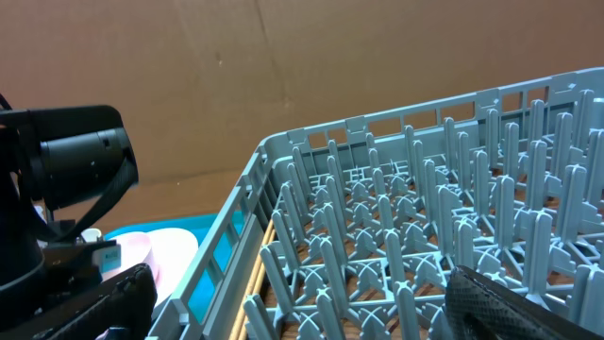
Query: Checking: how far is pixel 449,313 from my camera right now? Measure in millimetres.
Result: around 94 millimetres
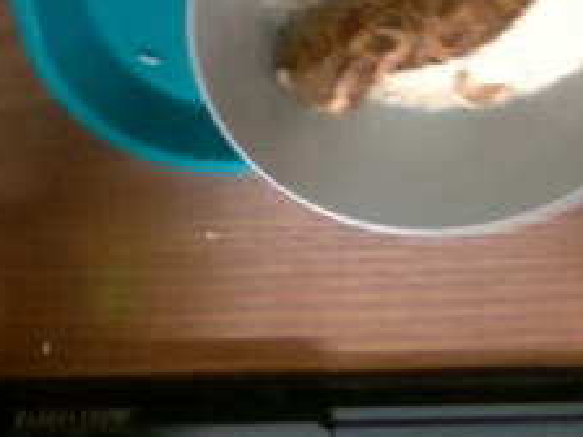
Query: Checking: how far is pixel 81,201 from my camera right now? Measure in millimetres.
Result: around 290 millimetres
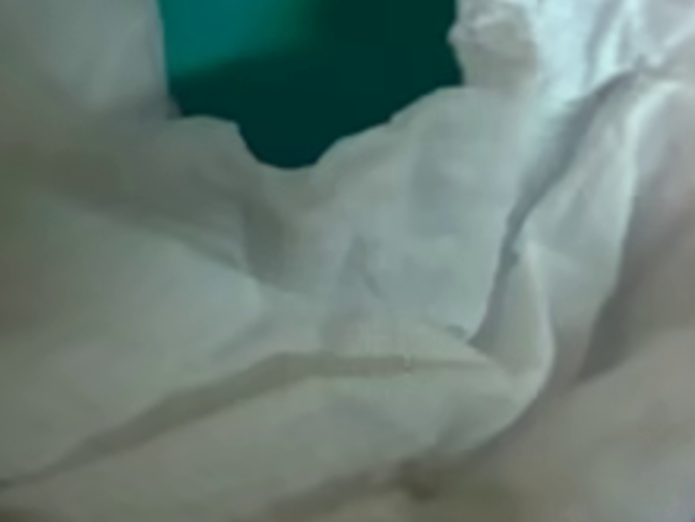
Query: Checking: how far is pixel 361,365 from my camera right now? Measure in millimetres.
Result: around 79 millimetres
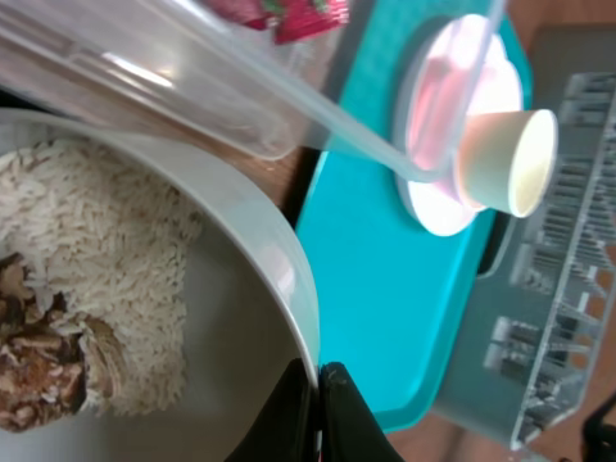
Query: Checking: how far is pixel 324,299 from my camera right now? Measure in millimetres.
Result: around 307 millimetres
